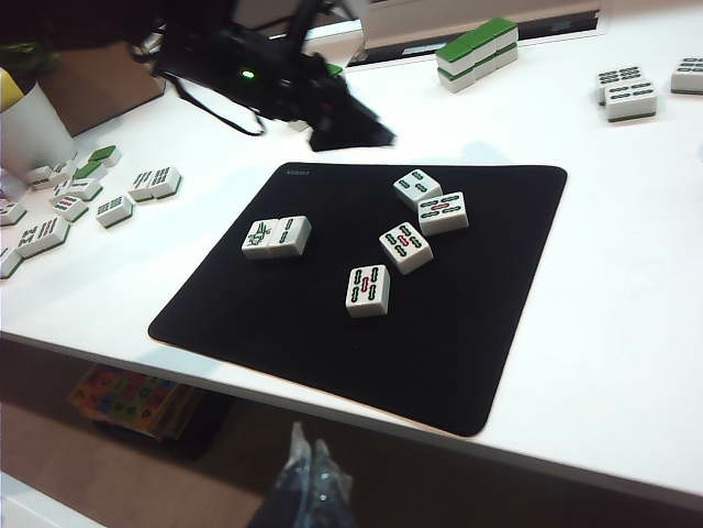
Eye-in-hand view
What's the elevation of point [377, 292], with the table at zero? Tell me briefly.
Point [377, 292] is 2.3 centimetres above the table.
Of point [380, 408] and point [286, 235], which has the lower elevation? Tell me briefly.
The one that's lower is point [380, 408].
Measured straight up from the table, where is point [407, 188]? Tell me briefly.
Relative to the table, the height of point [407, 188] is 2.5 centimetres.
